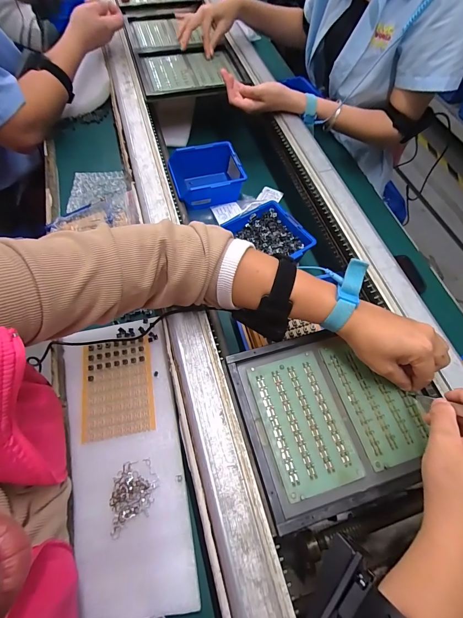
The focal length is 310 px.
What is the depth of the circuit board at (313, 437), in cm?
34.0
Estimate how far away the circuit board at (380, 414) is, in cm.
35.7
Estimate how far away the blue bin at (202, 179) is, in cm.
61.5
